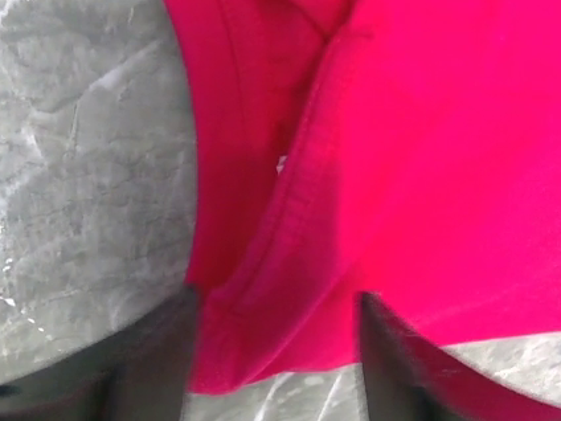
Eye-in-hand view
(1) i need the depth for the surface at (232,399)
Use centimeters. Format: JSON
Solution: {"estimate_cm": 20.5}
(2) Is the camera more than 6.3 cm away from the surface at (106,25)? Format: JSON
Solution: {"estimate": true}
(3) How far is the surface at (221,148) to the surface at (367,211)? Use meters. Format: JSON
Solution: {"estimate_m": 0.052}
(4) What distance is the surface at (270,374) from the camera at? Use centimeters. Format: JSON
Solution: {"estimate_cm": 18.9}
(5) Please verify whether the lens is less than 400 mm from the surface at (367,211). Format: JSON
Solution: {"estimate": true}
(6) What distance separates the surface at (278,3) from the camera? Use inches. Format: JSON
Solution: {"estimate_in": 6.2}
